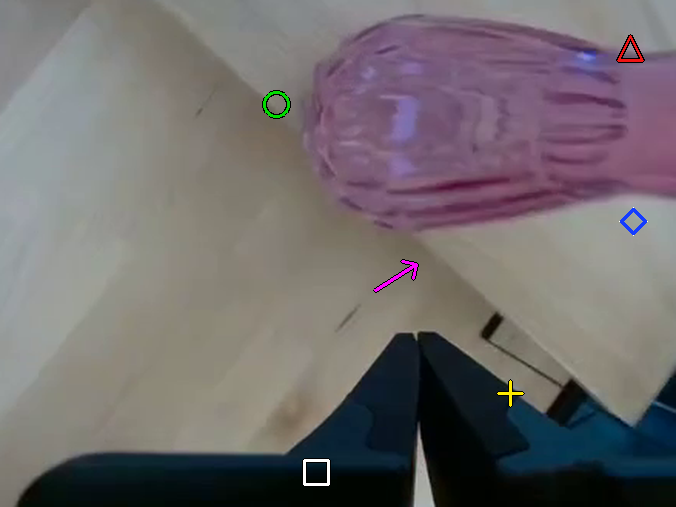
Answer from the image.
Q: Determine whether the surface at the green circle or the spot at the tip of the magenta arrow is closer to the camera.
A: surface at the green circle
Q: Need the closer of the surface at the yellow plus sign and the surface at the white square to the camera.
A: surface at the white square
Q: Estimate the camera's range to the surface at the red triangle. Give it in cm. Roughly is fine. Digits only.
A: 22
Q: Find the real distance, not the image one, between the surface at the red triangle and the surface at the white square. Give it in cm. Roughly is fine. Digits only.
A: 25
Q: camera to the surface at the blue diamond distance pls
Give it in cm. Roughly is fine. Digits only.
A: 24
